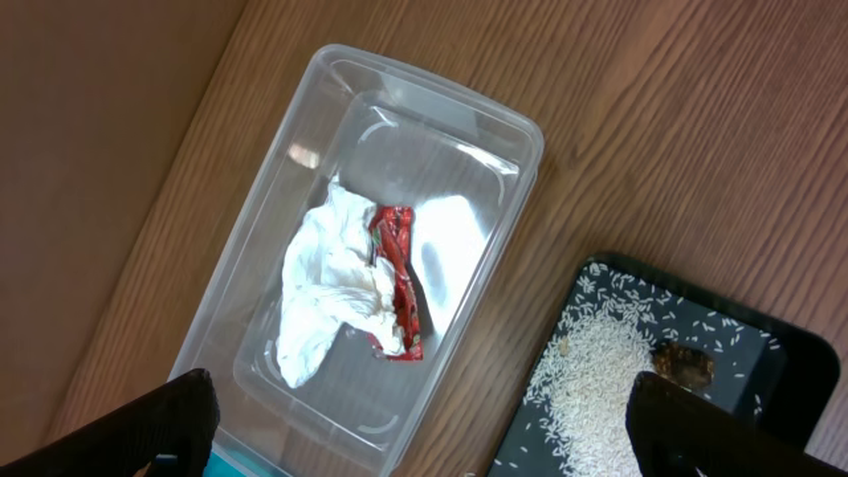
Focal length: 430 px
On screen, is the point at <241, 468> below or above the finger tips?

Below.

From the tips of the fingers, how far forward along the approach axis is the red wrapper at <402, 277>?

0.253 m.

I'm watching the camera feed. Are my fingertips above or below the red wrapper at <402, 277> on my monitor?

Below.

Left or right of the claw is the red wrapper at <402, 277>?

Left.

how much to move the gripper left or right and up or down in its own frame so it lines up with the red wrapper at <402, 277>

Left by 0.017 m, down by 0.116 m.

